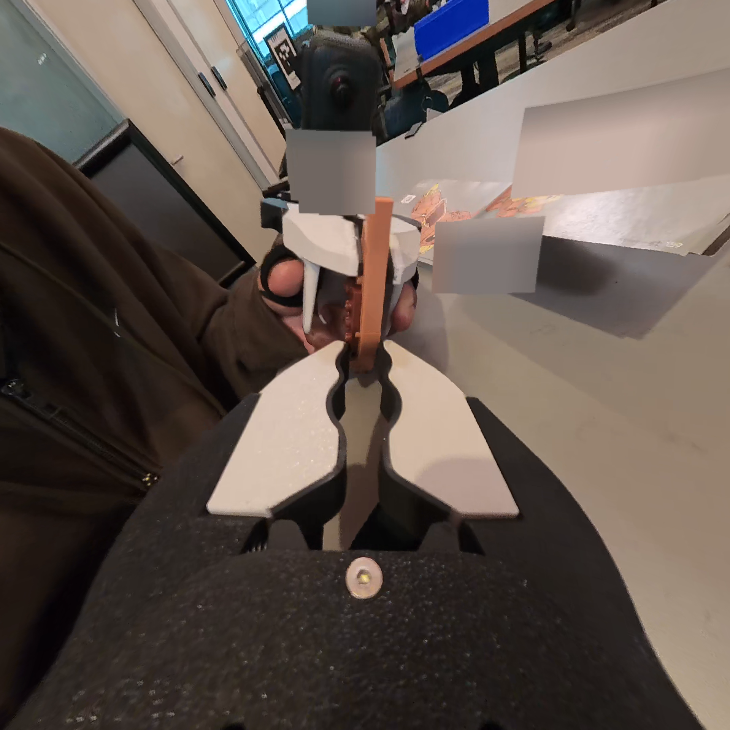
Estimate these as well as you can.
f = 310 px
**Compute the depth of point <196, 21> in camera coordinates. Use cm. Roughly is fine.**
249 cm.

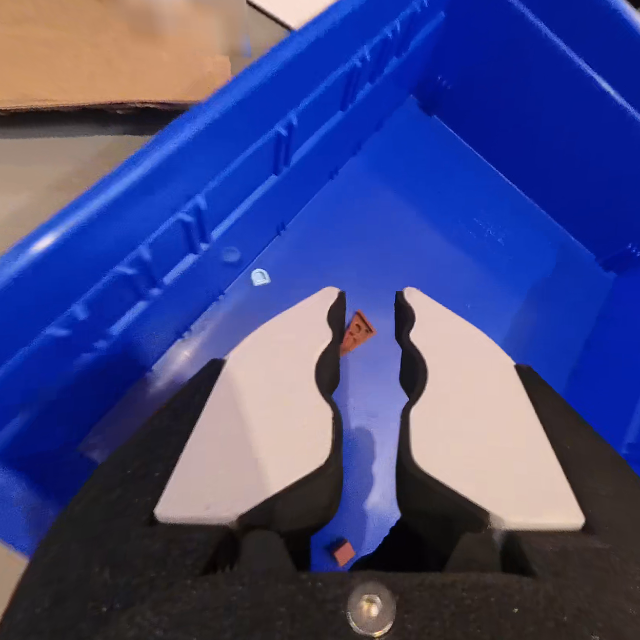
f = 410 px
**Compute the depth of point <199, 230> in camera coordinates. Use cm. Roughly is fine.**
15 cm.

